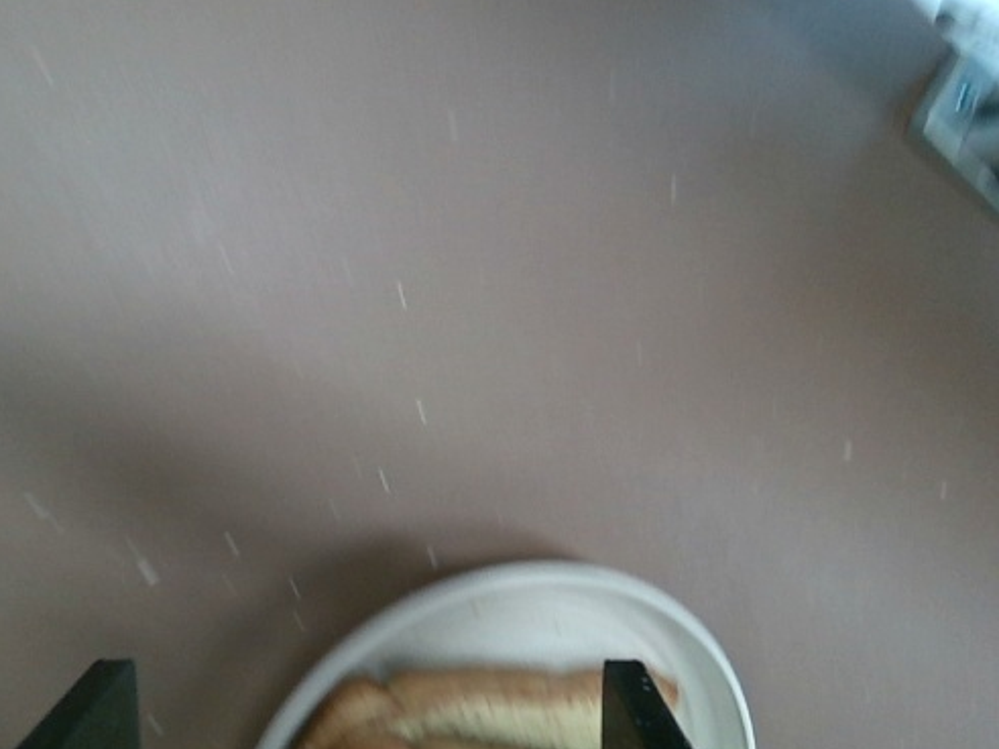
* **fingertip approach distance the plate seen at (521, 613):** 12 centimeters
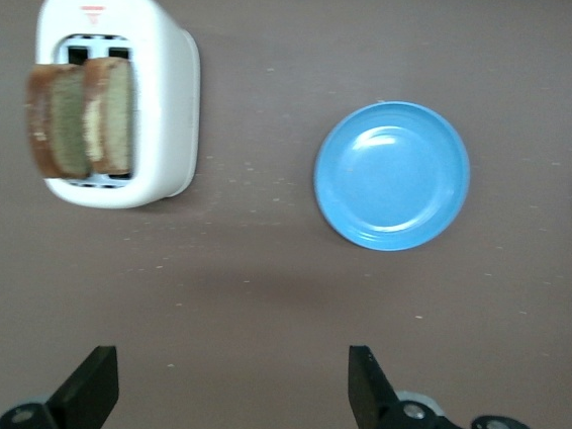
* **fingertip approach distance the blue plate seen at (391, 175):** 38 centimeters
